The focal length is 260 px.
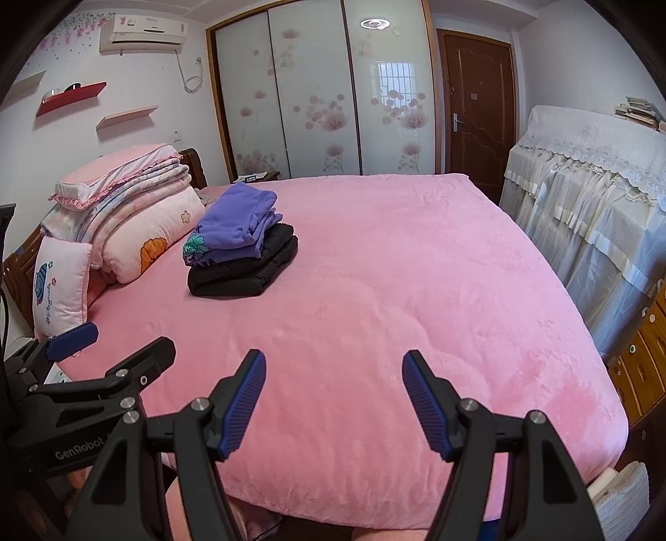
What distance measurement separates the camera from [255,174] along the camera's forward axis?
2171 millimetres

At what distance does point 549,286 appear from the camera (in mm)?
510

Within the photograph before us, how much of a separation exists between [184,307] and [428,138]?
219.8 cm

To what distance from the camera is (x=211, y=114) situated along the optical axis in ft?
6.11

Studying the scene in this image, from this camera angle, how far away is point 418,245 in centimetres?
73.1

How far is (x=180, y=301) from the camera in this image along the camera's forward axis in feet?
2.11

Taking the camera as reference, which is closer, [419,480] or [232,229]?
[419,480]

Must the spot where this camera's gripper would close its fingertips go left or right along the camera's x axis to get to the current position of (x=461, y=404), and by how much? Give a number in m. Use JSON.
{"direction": "right", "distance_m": 0.044}

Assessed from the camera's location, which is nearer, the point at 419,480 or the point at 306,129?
the point at 419,480

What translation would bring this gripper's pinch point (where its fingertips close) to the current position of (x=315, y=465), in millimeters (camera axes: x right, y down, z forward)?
(-28, 217, 163)

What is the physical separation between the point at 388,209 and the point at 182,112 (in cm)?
196.8

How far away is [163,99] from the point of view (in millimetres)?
1253

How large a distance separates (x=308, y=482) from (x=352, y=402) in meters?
0.14

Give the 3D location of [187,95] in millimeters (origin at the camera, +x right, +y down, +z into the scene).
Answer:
(-1288, -1654, 1481)

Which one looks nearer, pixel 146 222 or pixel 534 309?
pixel 534 309

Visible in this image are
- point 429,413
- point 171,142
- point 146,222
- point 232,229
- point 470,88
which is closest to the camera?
point 429,413

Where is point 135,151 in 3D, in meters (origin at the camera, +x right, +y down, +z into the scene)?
(-0.870, -0.585, 0.740)

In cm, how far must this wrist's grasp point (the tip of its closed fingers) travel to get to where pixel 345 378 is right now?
30.2

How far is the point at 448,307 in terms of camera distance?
1.672ft

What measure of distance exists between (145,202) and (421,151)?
2.09 m

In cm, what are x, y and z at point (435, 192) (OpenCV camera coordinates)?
(50.8, -46.6, 115.4)

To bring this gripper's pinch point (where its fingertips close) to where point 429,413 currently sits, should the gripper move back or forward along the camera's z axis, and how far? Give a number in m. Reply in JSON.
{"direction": "back", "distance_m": 0.047}

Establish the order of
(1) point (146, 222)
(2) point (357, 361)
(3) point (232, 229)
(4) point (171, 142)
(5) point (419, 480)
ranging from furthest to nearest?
(4) point (171, 142) > (1) point (146, 222) > (3) point (232, 229) > (2) point (357, 361) > (5) point (419, 480)

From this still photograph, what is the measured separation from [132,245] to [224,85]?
214.0 centimetres

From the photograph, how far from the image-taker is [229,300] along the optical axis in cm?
62.7

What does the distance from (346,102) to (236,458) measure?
2.38 metres

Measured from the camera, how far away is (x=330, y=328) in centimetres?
50.2
